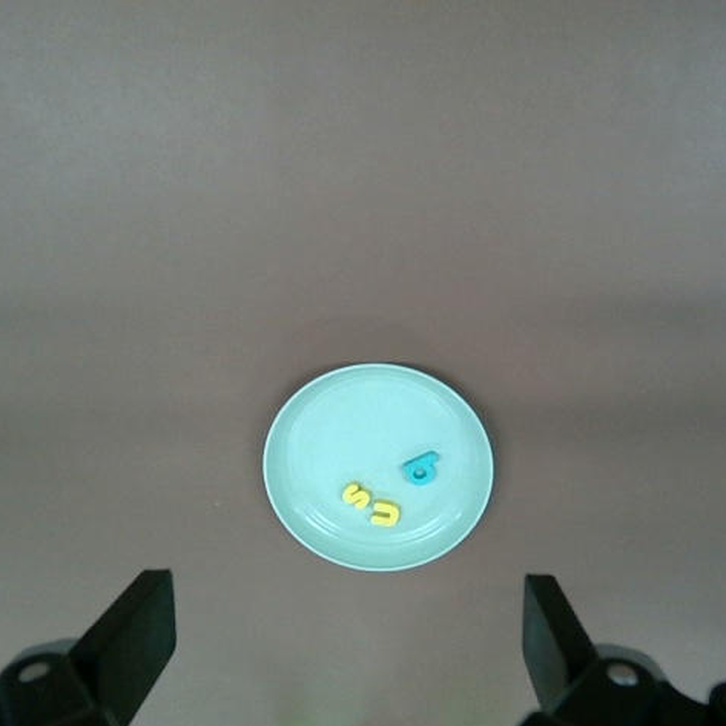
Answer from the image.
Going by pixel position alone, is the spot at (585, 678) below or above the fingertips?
below

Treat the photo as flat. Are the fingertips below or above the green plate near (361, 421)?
below

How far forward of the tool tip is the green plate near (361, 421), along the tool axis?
35.5 centimetres

